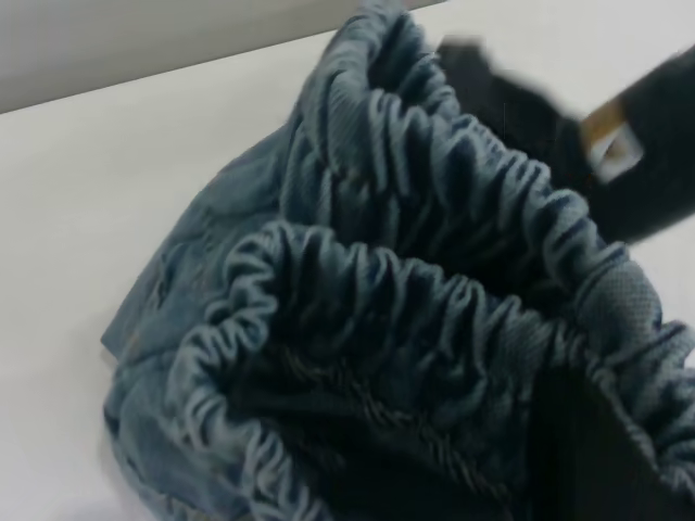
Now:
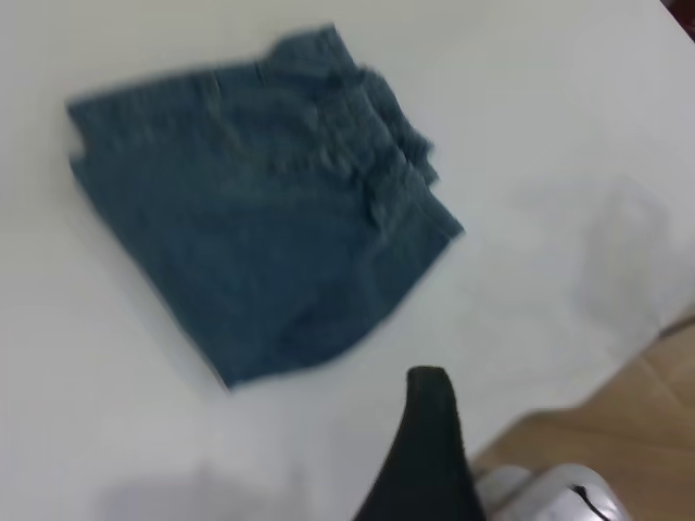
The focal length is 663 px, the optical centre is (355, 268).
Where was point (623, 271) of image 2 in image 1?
out of view
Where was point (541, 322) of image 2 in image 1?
out of view
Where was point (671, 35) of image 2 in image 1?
out of view
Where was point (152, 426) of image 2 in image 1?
out of view
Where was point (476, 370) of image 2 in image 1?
out of view
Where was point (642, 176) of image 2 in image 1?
out of view
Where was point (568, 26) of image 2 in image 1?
out of view
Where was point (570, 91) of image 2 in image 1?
out of view
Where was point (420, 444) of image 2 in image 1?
on the gripper
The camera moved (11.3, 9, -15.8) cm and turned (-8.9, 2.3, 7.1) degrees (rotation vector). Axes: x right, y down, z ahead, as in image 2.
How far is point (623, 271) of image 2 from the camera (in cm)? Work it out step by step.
Match in image 1: out of view, so can't triangulate
Depth by eye ~ 67.9 cm
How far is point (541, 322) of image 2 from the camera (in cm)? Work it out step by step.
Match in image 1: out of view, so can't triangulate
Depth by eye ~ 64.0 cm
